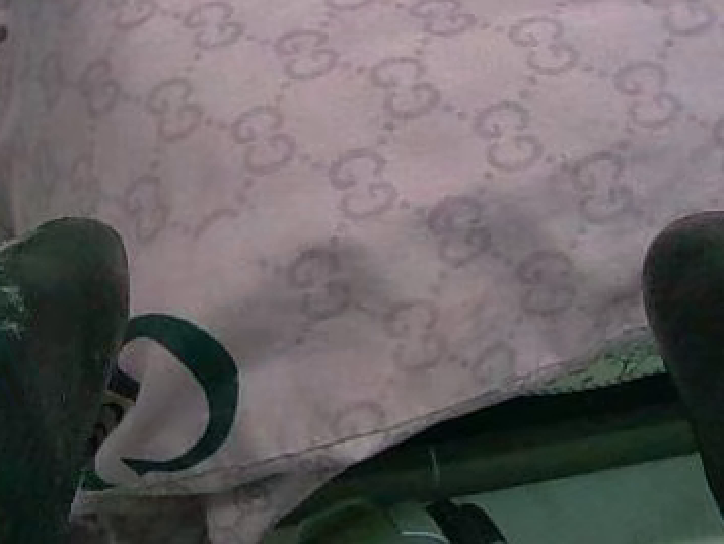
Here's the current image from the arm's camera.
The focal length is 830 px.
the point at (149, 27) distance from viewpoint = 7.7 inches
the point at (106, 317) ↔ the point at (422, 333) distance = 4.1 inches
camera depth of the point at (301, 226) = 7.1 inches
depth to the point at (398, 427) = 7.6 inches
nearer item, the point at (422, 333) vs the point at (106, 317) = The point at (106, 317)
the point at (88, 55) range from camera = 8.0 inches
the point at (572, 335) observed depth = 7.5 inches
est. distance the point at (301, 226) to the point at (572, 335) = 2.6 inches
